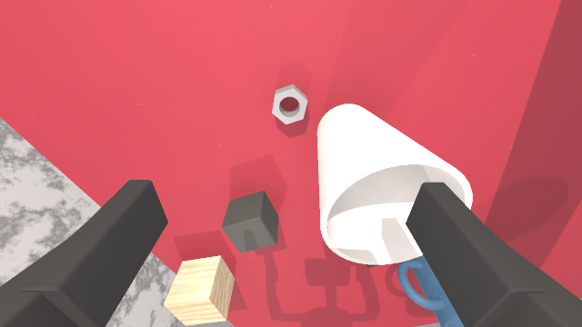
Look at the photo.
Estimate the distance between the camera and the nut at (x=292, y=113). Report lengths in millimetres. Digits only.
184

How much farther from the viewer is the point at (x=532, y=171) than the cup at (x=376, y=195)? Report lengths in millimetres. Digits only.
65

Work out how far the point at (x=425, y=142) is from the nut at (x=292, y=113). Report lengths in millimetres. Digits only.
128

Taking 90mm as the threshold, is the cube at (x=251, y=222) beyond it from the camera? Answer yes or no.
yes

